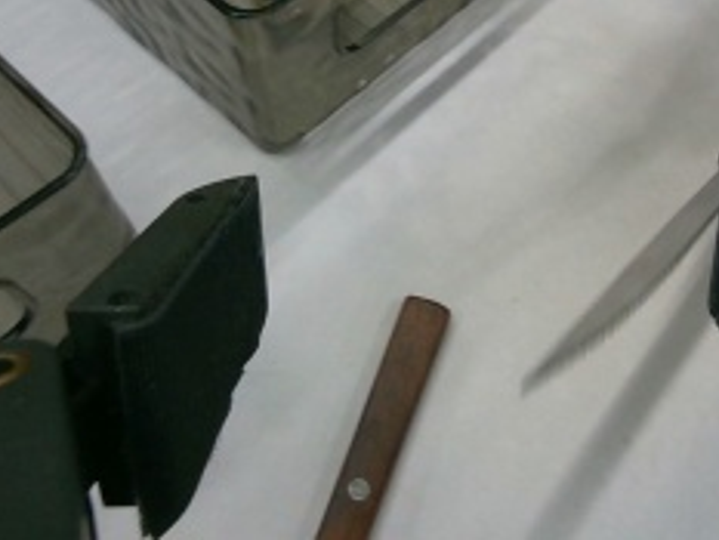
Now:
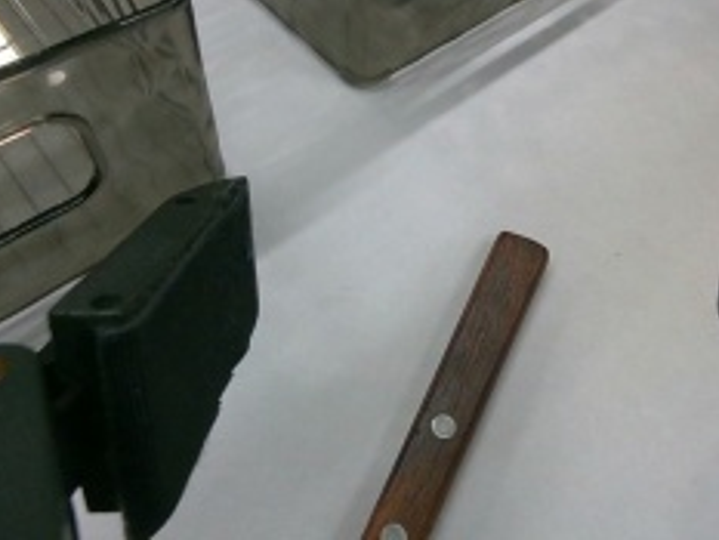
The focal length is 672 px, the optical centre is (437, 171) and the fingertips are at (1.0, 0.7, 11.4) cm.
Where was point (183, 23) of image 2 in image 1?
[84, 182]
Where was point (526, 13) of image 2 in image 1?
[431, 51]
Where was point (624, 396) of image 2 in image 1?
[518, 436]
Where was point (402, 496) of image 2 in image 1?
out of view
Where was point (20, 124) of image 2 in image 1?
out of view
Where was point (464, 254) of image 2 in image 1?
[374, 318]
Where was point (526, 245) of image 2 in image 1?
[429, 307]
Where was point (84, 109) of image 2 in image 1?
[10, 271]
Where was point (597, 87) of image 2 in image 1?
[499, 127]
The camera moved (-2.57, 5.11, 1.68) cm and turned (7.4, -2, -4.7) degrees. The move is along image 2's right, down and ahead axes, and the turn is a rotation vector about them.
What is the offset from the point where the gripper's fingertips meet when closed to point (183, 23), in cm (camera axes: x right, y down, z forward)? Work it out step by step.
Match in image 1: (84, 182)
Lens distortion: small
Without the rotation = (84, 182) rotated by (-7.4, 2, 4.7) degrees = (108, 241)
Disparity in y = 241 − 23 = 218 px
Pixels from centre = 241 − 171 = 70 px
Depth = (focal length × move down − pixels from centre × move ahead) / disparity = (672 × 5.11 − 70 × 1.68) / 218 = (3433.92 − 117.6) / 218 = 3316.32 / 218 = 15.2 cm
Right of the camera = (x − centre x) × depth / focal length = (183 − 437) × 15.2 / 672 = -5.7 cm
Down from the camera = (y − centre y) × depth / focal length = (23 − 171) × 15.2 / 672 = -3.3 cm
Offset = (right, down, depth) − fingertips = (-5.7, -3.3, 15.2) − (1.0, 0.7, 11.4) = (-6.7, -4.0, 3.8) cm
Would closing now pinch that exact spot? no
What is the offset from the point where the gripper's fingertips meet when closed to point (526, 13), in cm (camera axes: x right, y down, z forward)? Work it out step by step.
Match in image 1: (431, 51)
Lens distortion: small
Without the rotation = (431, 51) rotated by (-7.4, 2, 4.7) degrees = (461, 140)
Disparity in y = 140 − 13 = 127 px
Pixels from centre = 140 − 171 = -31 px
Depth = (focal length × move down − pixels from centre × move ahead) / disparity = (672 × 5.11 − (-31) × 1.68) / 127 = (3433.92 − (-52.08)) / 127 = 3486 / 127 = 27.4 cm
Right of the camera = (x − centre x) × depth / focal length = (526 − 437) × 27.4 / 672 = 3.6 cm
Down from the camera = (y − centre y) × depth / focal length = (13 − 171) × 27.4 / 672 = -6.4 cm
Offset = (right, down, depth) − fingertips = (3.6, -6.4, 27.4) − (1.0, 0.7, 11.4) = (2.6, -7.1, 16.0) cm
Would closing now pinch that exact spot? no
